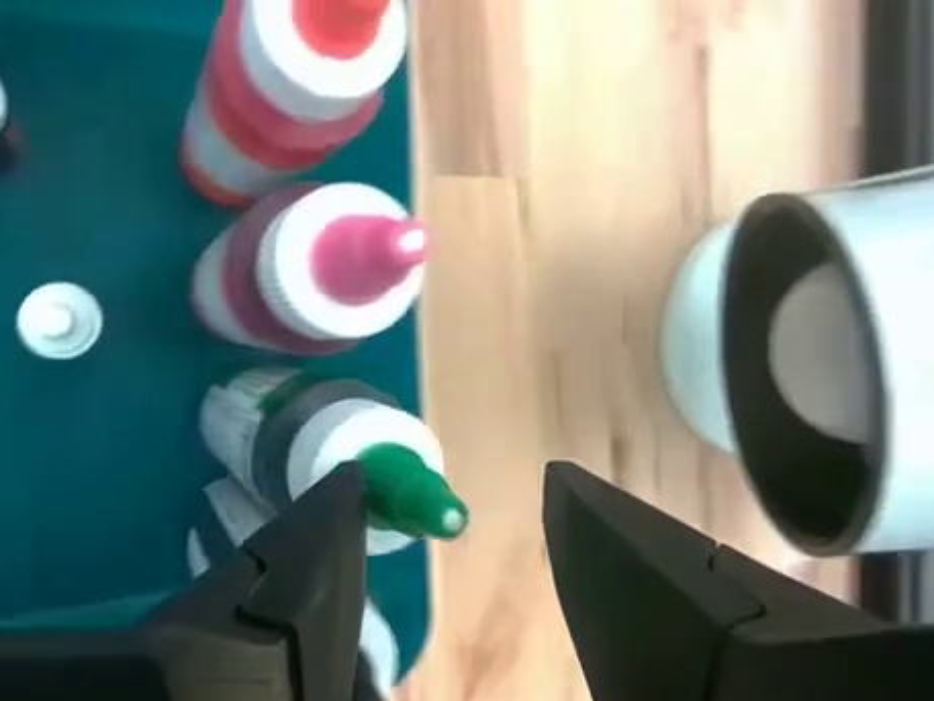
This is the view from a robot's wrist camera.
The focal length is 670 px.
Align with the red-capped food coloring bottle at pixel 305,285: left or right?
From what I can see, left.
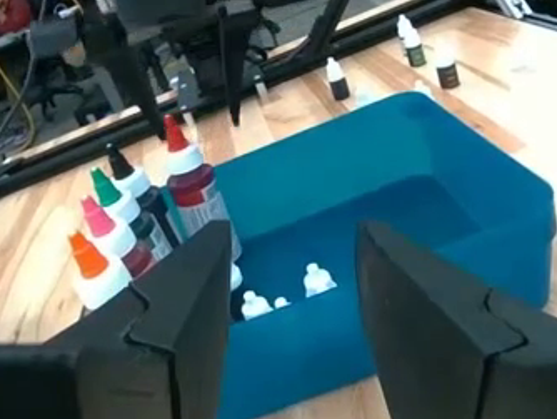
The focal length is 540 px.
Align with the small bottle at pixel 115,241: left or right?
From what I can see, left.
